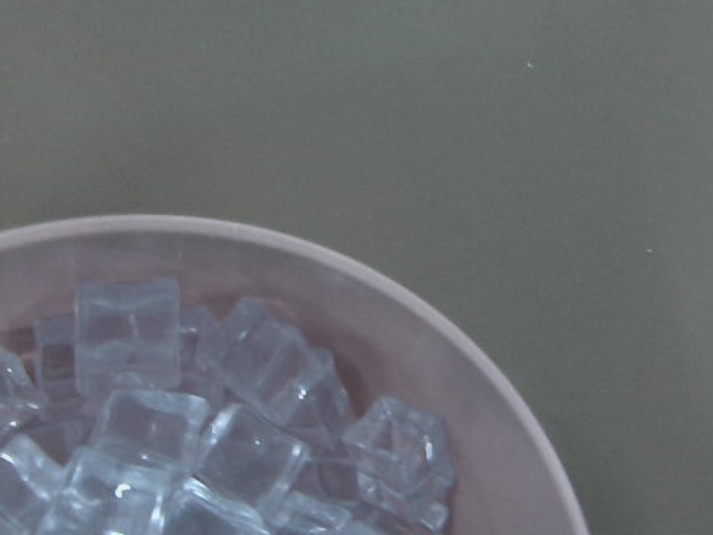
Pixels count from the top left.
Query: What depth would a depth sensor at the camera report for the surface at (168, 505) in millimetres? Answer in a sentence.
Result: I'd say 157 millimetres.
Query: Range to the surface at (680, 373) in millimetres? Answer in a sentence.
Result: The depth is 286 millimetres.
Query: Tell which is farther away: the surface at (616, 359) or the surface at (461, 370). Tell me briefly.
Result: The surface at (616, 359).
